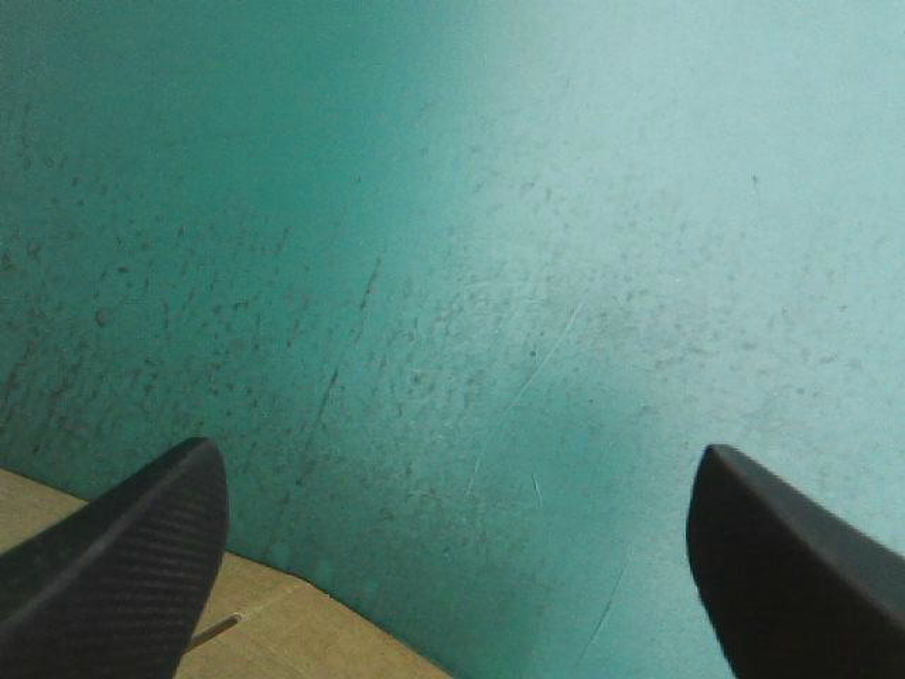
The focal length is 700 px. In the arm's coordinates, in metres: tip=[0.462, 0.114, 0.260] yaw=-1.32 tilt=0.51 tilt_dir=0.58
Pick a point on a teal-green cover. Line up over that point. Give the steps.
Teal-green cover: at (463, 260)
Going straight down, the gripper lands at: (525, 432)
Offset right in the picture ≈ -0.028 m
Offset up in the picture ≈ 0.074 m
Picture right, in the arm's axes = (cos(yaw), sin(yaw)) = (cos(-1.32), sin(-1.32)) = (0.248, -0.969)
Picture up, in the arm's axes = (-sin(yaw), cos(yaw)) = (0.969, 0.248)
Move = offset right × picture right + offset up × picture up = -0.028 × (0.248, -0.969) + 0.074 × (0.969, 0.248) = (0.065, 0.045) m
Goal = tip + move = (0.462, 0.114) + (0.065, 0.045) = (0.527, 0.159) m
Length of the move = √(0.065² + 0.045²) = 0.079 m
Already lined up (within 0.02 m)? 0.079 ≥ 0.02, so no
